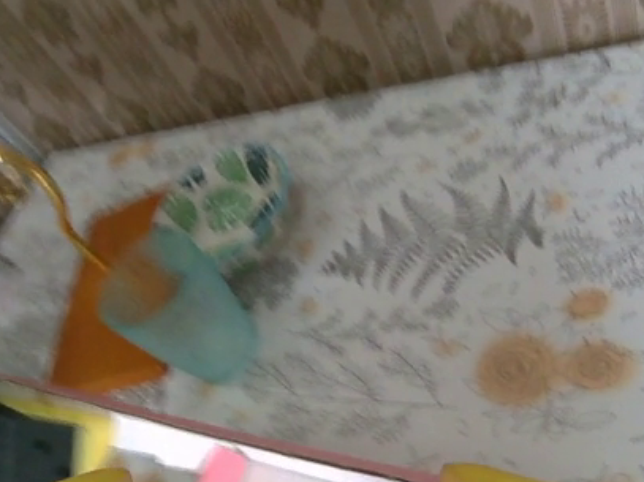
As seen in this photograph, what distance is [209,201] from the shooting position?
0.529m

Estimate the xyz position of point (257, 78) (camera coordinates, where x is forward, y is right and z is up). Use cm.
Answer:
(62.5, -6.6, 16.4)

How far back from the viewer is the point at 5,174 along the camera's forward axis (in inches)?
32.69

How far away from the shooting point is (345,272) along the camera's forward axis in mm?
454

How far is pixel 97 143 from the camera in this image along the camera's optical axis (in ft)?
2.594

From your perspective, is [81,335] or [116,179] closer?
[81,335]

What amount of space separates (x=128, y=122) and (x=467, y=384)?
54.3 centimetres

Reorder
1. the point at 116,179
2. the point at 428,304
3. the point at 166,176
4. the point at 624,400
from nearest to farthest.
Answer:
the point at 624,400 → the point at 428,304 → the point at 166,176 → the point at 116,179

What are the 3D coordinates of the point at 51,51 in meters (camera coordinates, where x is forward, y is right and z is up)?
(0.674, -0.302, 0.212)

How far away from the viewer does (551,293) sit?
0.374 meters

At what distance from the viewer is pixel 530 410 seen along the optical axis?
1.101ft

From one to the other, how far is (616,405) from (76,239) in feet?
1.327

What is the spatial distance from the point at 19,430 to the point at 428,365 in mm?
236

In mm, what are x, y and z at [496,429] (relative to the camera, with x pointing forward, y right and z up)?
(336, 94, -102)

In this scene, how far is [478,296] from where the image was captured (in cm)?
39.4

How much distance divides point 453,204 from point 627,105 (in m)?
0.134

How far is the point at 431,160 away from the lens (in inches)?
19.25

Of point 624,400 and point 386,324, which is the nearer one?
point 624,400

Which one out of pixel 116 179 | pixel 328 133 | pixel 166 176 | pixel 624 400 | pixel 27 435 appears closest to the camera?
pixel 27 435

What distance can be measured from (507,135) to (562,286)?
5.61 inches

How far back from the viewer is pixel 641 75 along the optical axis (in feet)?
1.477

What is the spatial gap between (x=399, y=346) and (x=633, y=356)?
0.131 m

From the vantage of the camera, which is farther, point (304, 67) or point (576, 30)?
point (304, 67)
